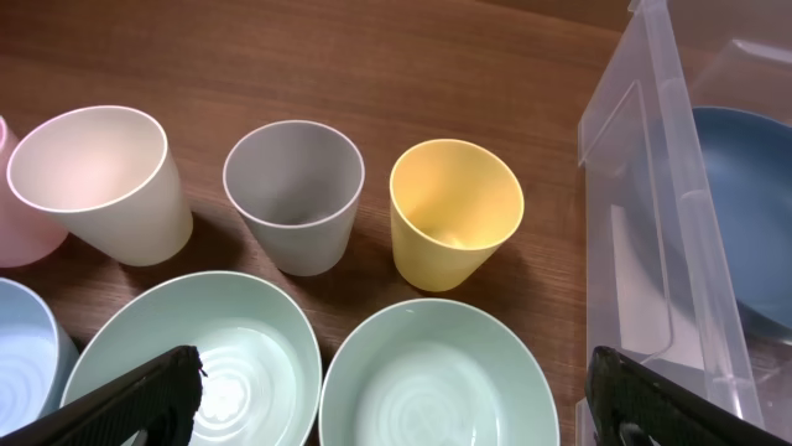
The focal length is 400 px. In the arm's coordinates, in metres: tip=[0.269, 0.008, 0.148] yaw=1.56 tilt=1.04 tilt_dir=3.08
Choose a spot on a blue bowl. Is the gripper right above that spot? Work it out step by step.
Blue bowl: at (37, 347)
Where the gripper would land: (367, 437)
Gap right in the image ≈ -0.199 m
Gap up in the image ≈ 0.044 m
Image right, in the arm's axes = (cos(yaw), sin(yaw)) = (cos(1.56), sin(1.56)) = (0.011, 1.000)
Image up, in the arm's axes = (-sin(yaw), cos(yaw)) = (-1.000, 0.011)
Move = gap right × image right + gap up × image up = -0.199 × (0.011, 1.000) + 0.044 × (-1.000, 0.011) = (-0.046, -0.199) m
Target = tip + move = (0.269, 0.008) + (-0.046, -0.199) = (0.223, -0.191) m
Length of the move = √((-0.046)² + (-0.199)²) = 0.204 m
Lined up (within 0.02 m)? 0.204 ≥ 0.02, so no
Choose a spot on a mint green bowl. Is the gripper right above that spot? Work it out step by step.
Mint green bowl: at (436, 382)
Where the gripper would land: (367, 437)
Gap right in the image ≈ 0.041 m
Gap up in the image ≈ 0.032 m
Image right, in the arm's axes = (cos(yaw), sin(yaw)) = (cos(1.56), sin(1.56)) = (0.011, 1.000)
Image up, in the arm's axes = (-sin(yaw), cos(yaw)) = (-1.000, 0.011)
Move = gap right × image right + gap up × image up = 0.041 × (0.011, 1.000) + 0.032 × (-1.000, 0.011) = (-0.032, 0.041) m
Target = tip + move = (0.269, 0.008) + (-0.032, 0.041) = (0.237, 0.049) m
Length of the move = √((-0.032)² + 0.041²) = 0.052 m
Lined up (within 0.02 m)? 0.052 ≥ 0.02, so no
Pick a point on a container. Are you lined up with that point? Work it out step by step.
Container: at (702, 55)
Where the gripper would land: (367, 437)
Gap right in the image ≈ 0.258 m
Gap up in the image ≈ 0.276 m
Image right, in the arm's axes = (cos(yaw), sin(yaw)) = (cos(1.56), sin(1.56)) = (0.011, 1.000)
Image up, in the arm's axes = (-sin(yaw), cos(yaw)) = (-1.000, 0.011)
Move = gap right × image right + gap up × image up = 0.258 × (0.011, 1.000) + 0.276 × (-1.000, 0.011) = (-0.273, 0.261) m
Target = tip + move = (0.269, 0.008) + (-0.273, 0.261) = (-0.004, 0.269) m
Length of the move = √((-0.273)² + 0.261²) = 0.378 m
Lined up (within 0.02 m)? 0.378 ≥ 0.02, so no
